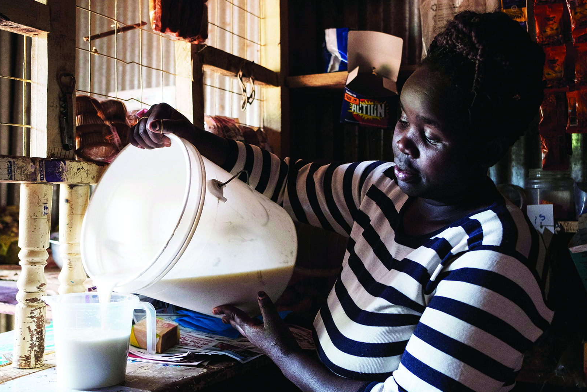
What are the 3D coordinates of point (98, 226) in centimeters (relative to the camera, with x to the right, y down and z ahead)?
(-46, 7, 125)

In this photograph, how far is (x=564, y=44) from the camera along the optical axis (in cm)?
171

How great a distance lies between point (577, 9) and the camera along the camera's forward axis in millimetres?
1691

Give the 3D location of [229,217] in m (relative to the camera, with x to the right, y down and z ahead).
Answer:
(-0.14, 0.05, 1.13)

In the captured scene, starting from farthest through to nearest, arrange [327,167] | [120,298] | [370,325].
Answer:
[327,167] → [120,298] → [370,325]

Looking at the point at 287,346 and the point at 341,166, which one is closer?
the point at 287,346

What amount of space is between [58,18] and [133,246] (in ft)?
1.86

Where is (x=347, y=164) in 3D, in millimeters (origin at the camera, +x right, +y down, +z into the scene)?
(143, -83, 1384)

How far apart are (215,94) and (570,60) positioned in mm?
1659

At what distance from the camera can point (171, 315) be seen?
5.33 feet

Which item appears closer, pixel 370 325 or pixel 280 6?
pixel 370 325

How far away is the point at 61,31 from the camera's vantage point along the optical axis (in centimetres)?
126

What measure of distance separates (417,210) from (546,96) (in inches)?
35.1

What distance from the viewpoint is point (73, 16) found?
4.23ft

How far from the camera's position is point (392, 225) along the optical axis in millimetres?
1107

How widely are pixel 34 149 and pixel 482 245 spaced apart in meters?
1.03

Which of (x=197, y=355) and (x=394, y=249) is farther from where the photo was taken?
(x=197, y=355)

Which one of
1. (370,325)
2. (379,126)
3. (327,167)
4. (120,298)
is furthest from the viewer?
(379,126)

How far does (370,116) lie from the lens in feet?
6.38

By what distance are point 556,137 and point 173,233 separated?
1.33 meters

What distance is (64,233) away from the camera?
1.36 metres

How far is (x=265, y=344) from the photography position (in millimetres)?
1083

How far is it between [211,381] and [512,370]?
0.67 metres
